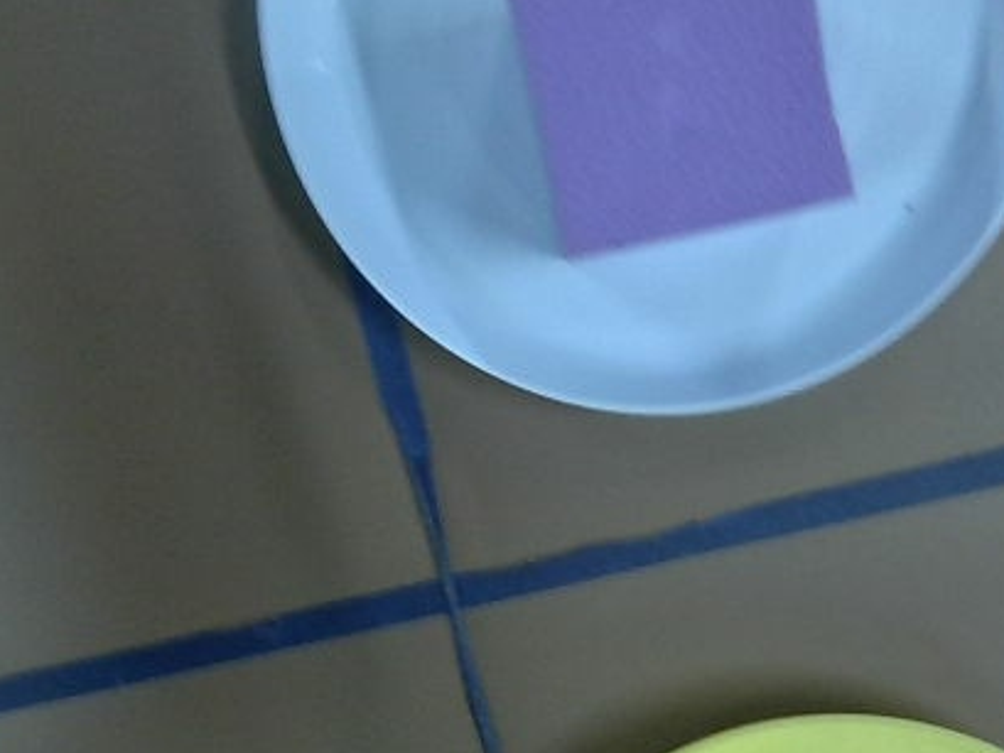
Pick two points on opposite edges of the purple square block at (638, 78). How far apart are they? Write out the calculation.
Actual span ≈ 5.7 cm
Endpoints: (530, 103), (818, 39)
Apparent span = sqrt((818 - 530)^2 + (103 - 39)^2) = 295 px
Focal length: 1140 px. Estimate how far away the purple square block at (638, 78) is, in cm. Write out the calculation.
Depth = focal length * actual span / apparent span = 1140 * 5.7 / 295 = 22.0 cm
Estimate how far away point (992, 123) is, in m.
0.278
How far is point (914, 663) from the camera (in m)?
0.307
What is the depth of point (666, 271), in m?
0.289
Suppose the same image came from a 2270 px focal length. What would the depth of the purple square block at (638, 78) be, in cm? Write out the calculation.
Depth = focal length * actual span / apparent span = 2270 * 5.7 / 295 = 43.9 cm
